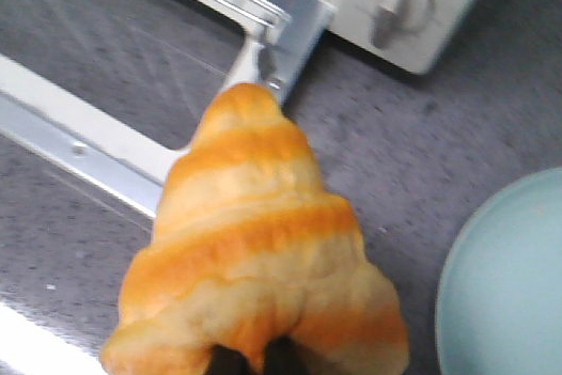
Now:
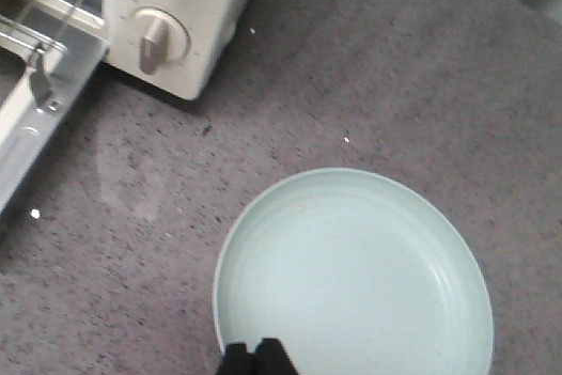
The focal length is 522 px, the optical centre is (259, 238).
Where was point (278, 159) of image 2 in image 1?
[513, 147]
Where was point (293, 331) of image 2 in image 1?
[513, 354]
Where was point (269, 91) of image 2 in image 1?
[509, 60]
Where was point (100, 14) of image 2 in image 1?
out of view
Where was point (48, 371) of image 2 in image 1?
hidden
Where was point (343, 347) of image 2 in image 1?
out of view
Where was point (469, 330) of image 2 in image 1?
out of view
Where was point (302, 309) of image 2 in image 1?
[527, 329]
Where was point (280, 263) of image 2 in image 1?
[505, 272]
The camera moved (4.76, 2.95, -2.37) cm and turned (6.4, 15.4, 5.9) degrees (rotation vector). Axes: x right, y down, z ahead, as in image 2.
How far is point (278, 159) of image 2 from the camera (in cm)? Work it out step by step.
In image 1: (513, 147)
Lens distortion: small
Without the rotation = (513, 147) rotated by (-6.4, -15.4, -5.9) degrees = (347, 195)
Disparity in x = 347 − 278 = 69 px
Pixels from centre = 347 − 259 = 88 px
Depth = (focal length × move right − pixels from centre × move ahead) / disparity = (522 × 4.76 − 88 × (-2.37)) / 69 = (2484.72 − (-208.56)) / 69 = 2693.28 / 69 = 39.0 cm
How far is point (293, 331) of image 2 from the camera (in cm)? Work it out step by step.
In image 1: (513, 354)
Lens distortion: small
Without the rotation = (513, 354) rotated by (-6.4, -15.4, -5.9) degrees = (373, 385)
Disparity in x = 373 − 293 = 80 px
Pixels from centre = 373 − 259 = 114 px
Depth = (focal length × move right − pixels from centre × move ahead) / disparity = (522 × 4.76 − 114 × (-2.37)) / 80 = (2484.72 − (-270.18)) / 80 = 2754.9 / 80 = 34.4 cm
